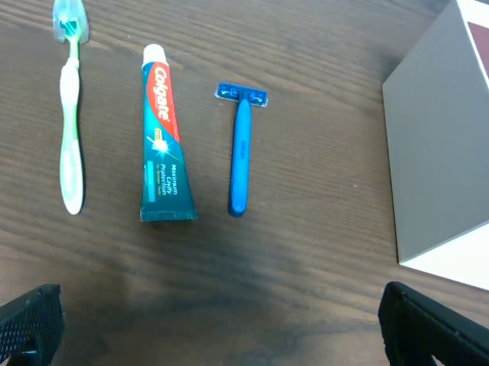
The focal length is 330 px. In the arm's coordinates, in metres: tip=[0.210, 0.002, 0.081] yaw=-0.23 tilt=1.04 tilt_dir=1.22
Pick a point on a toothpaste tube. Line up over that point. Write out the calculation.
Toothpaste tube: at (168, 204)
Where the gripper would land: (174, 344)
Error right in the picture ≈ -0.011 m
Error up in the picture ≈ 0.076 m
Picture right, in the arm's axes = (cos(yaw), sin(yaw)) = (cos(-0.23), sin(-0.23)) = (0.974, -0.228)
Picture up, in the arm's axes = (-sin(yaw), cos(yaw)) = (0.228, 0.974)
Move = error right × picture right + error up × picture up = -0.011 × (0.974, -0.228) + 0.076 × (0.228, 0.974) = (0.007, 0.077) m
New position = tip + move = (0.210, 0.002) + (0.007, 0.077) = (0.217, 0.079) m
Length of the move = √(0.007² + 0.077²) = 0.077 m
Lined up before the move (within 0.02 m)? 0.077 ≥ 0.02, so no
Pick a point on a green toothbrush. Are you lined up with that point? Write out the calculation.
Green toothbrush: at (71, 20)
Where the gripper would land: (174, 344)
Error right in the picture ≈ -0.101 m
Error up in the picture ≈ 0.224 m
Picture right, in the arm's axes = (cos(yaw), sin(yaw)) = (cos(-0.23), sin(-0.23)) = (0.974, -0.228)
Picture up, in the arm's axes = (-sin(yaw), cos(yaw)) = (0.228, 0.974)
Move = error right × picture right + error up × picture up = -0.101 × (0.974, -0.228) + 0.224 × (0.228, 0.974) = (-0.047, 0.241) m
New position = tip + move = (0.210, 0.002) + (-0.047, 0.241) = (0.163, 0.243) m
Length of the move = √((-0.047)² + 0.241²) = 0.246 m
Lined up (within 0.02 m)? 0.246 ≥ 0.02, so no
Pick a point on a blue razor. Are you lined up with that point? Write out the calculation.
Blue razor: at (250, 96)
Where the gripper would land: (174, 344)
Error right in the picture ≈ 0.046 m
Error up in the picture ≈ 0.181 m
Picture right, in the arm's axes = (cos(yaw), sin(yaw)) = (cos(-0.23), sin(-0.23)) = (0.974, -0.228)
Picture up, in the arm's axes = (-sin(yaw), cos(yaw)) = (0.228, 0.974)
Move = error right × picture right + error up × picture up = 0.046 × (0.974, -0.228) + 0.181 × (0.228, 0.974) = (0.086, 0.166) m
New position = tip + move = (0.210, 0.002) + (0.086, 0.166) = (0.296, 0.168) m
Length of the move = √(0.086² + 0.166²) = 0.187 m
Lined up (within 0.02 m)? 0.187 ≥ 0.02, so no
